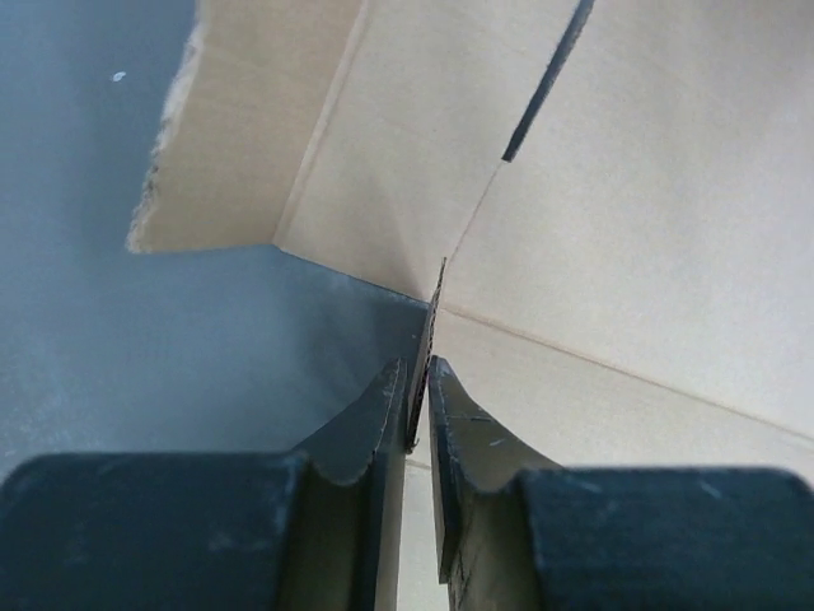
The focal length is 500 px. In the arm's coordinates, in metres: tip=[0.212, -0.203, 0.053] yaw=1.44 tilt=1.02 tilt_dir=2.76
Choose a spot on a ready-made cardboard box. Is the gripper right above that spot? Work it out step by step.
Ready-made cardboard box: pixel (626, 317)
Going straight down, the gripper lands at: (379, 367)
Offset right in the picture ~ 0.097 m
Offset up in the picture ~ 0.019 m
Picture right, in the arm's axes = (cos(yaw), sin(yaw)) = (cos(1.44), sin(1.44)) = (0.130, 0.991)
Picture up, in the arm's axes = (-sin(yaw), cos(yaw)) = (-0.991, 0.130)
Move = offset right * picture right + offset up * picture up = 0.097 * (0.130, 0.991) + 0.019 * (-0.991, 0.130) = (-0.006, 0.099) m
New position = tip + move = (0.212, -0.203) + (-0.006, 0.099) = (0.206, -0.104) m
Length of the move = sqrt((-0.006)**2 + 0.099**2) = 0.099 m
Lined up (within 0.02 m)? 0.099 >= 0.02, so no
